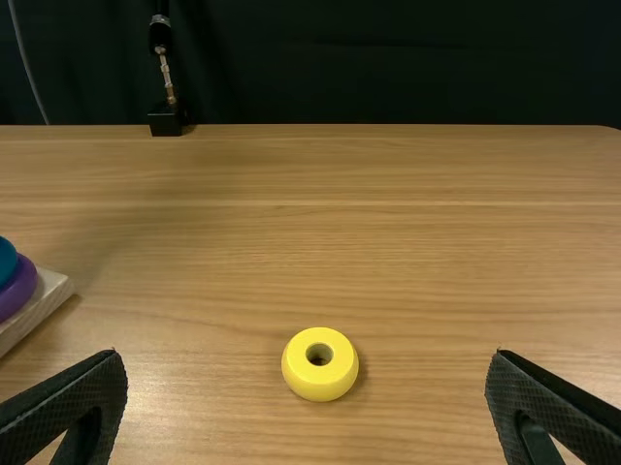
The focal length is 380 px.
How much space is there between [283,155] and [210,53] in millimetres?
287

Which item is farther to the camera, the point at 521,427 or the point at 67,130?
the point at 67,130

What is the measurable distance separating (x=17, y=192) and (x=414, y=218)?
1.518 ft

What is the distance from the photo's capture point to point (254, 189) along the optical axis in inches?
17.45

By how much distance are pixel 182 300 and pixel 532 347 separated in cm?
26.5

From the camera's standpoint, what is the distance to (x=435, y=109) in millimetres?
676

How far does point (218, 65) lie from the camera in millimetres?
664

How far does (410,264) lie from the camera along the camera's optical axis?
33.5 cm

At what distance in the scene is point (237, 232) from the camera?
0.377 m

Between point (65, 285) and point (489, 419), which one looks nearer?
point (489, 419)

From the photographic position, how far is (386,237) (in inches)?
14.43

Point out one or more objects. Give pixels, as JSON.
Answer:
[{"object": "yellow ring", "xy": [319, 384]}]

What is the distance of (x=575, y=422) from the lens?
0.064m

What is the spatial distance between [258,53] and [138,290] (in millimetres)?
492

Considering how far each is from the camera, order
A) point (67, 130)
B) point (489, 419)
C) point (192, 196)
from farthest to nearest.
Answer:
point (67, 130) > point (192, 196) > point (489, 419)

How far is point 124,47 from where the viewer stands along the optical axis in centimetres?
64.9

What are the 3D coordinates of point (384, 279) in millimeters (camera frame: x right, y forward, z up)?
(68, 322, -39)

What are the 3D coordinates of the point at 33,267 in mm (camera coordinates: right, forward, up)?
(-211, 290, -26)
